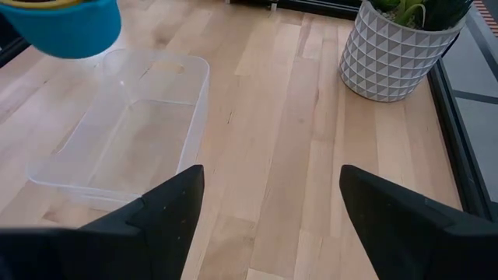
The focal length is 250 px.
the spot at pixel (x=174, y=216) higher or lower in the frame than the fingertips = lower
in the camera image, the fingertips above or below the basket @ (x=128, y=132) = below
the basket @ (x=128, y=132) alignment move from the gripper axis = 179 mm to the left and 60 mm down
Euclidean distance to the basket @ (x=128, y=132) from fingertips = 302 mm
